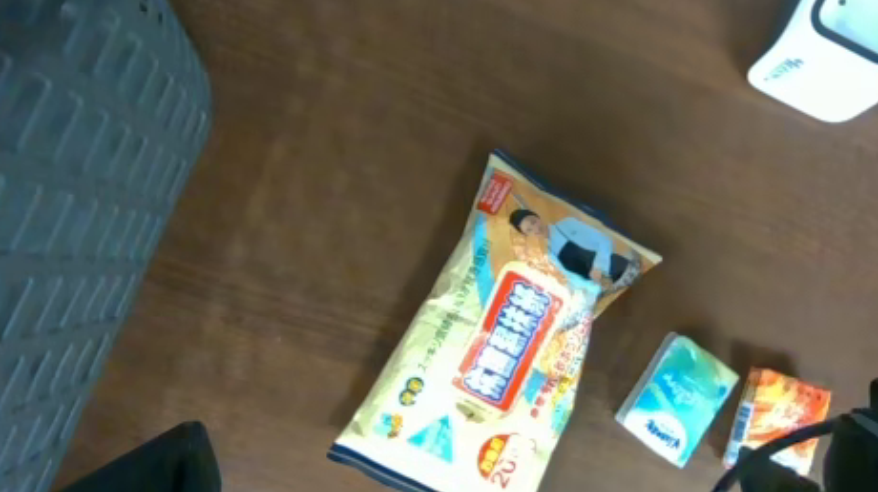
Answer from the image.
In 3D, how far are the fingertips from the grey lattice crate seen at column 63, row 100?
approx 23.2 cm
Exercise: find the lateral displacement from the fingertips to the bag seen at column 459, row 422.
Should be 4.3 cm to the left.
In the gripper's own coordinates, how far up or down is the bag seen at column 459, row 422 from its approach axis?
It's 21.0 cm down.
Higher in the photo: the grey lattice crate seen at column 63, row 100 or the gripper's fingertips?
In the photo, the grey lattice crate seen at column 63, row 100 appears higher than the gripper's fingertips.
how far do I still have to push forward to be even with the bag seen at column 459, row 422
23.1 cm forward.
